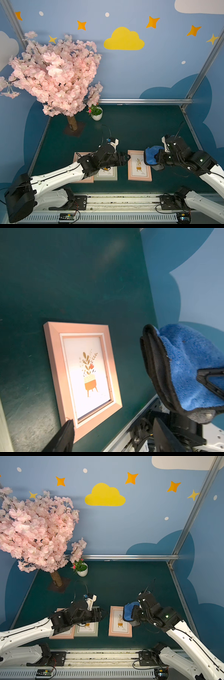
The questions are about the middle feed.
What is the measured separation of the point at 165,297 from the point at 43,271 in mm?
478

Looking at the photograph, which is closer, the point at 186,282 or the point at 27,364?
the point at 27,364

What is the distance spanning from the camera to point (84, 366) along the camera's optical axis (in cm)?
25.5

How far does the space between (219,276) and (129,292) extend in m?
0.328

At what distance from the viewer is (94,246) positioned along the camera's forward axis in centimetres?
32.6

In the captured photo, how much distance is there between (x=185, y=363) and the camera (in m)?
0.171

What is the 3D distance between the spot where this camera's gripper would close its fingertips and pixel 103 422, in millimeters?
216

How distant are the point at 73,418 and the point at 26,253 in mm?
266

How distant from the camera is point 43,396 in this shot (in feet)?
0.644

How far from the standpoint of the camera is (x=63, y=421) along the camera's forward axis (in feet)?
0.666

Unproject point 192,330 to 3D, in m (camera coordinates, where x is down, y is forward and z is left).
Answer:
(-0.013, 0.188, -0.123)

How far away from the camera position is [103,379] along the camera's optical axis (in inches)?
11.32

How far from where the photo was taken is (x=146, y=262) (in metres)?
0.565

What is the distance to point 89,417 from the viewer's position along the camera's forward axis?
9.22 inches

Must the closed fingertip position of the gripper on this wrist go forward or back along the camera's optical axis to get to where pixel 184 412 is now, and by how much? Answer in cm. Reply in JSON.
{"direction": "forward", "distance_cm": 7.5}

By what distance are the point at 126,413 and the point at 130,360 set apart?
13.5cm

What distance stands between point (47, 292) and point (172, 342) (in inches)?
8.70

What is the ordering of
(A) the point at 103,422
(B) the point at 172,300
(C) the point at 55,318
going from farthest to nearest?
1. (B) the point at 172,300
2. (A) the point at 103,422
3. (C) the point at 55,318

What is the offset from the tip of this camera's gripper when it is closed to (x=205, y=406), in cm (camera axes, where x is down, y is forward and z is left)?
(3.4, 7.5, -12.8)

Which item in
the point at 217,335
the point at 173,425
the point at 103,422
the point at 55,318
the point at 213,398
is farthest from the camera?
the point at 217,335

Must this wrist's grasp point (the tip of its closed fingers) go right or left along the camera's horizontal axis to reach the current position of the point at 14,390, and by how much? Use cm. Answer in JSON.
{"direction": "left", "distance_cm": 13.5}

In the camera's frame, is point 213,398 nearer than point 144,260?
Yes

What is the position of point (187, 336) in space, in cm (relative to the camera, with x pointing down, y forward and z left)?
(-0.4, 18.3, -11.1)

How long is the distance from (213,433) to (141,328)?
0.328 metres

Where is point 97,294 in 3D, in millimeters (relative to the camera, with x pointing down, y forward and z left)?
(-103, 312, 34)

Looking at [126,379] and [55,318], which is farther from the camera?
[126,379]

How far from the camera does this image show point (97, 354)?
0.932ft
